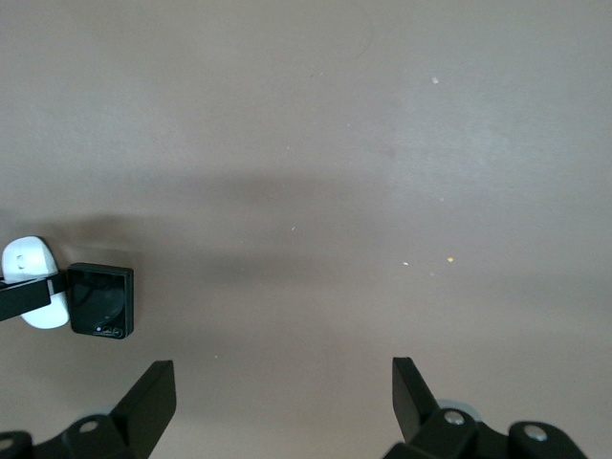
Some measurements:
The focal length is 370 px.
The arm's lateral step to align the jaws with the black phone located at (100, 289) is 223 millimeters left.
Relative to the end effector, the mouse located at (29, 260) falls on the left.
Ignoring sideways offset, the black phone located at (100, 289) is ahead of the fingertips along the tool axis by 254 millimeters.
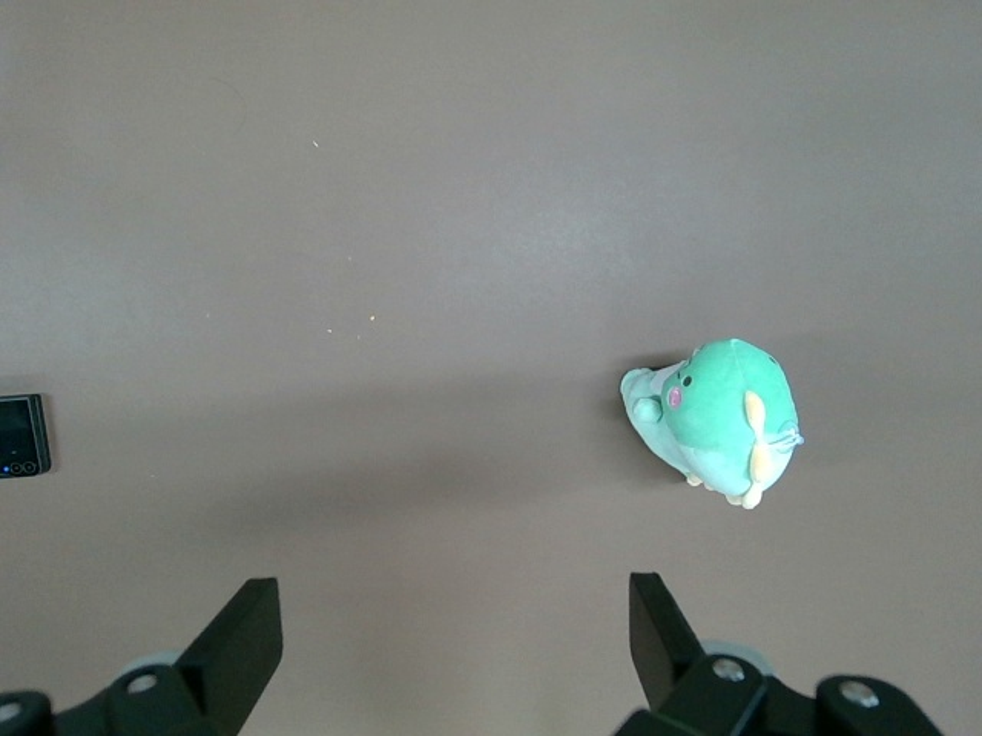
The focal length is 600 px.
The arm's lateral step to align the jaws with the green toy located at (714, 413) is 174 millimeters right.
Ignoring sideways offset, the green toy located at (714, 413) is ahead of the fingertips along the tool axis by 270 millimeters.
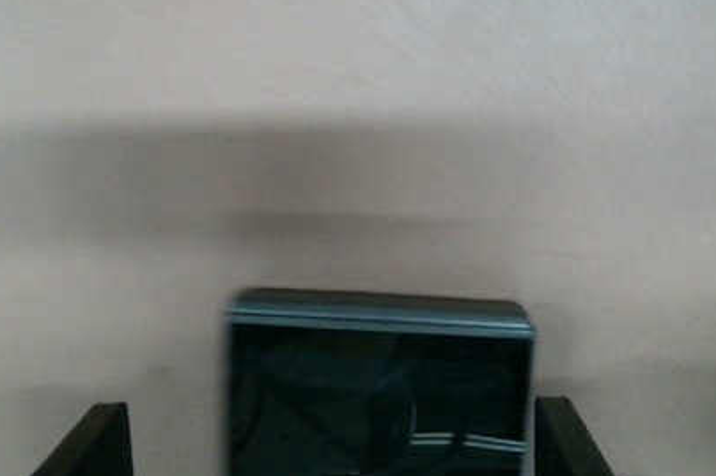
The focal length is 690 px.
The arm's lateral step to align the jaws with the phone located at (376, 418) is 10 millimeters right.
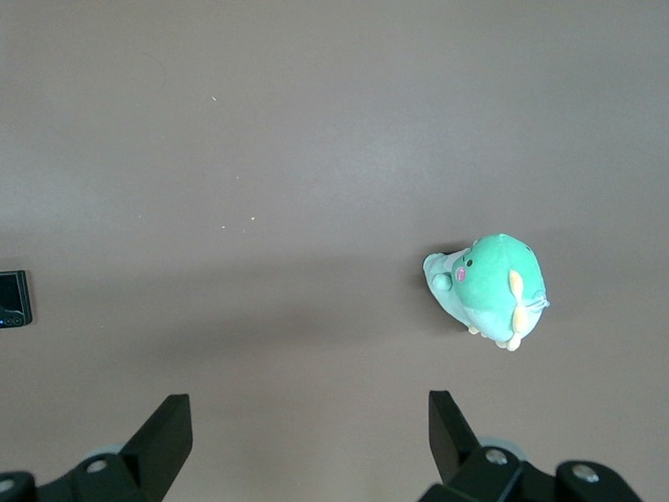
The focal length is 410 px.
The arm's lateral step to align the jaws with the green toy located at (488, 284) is 174 millimeters right.
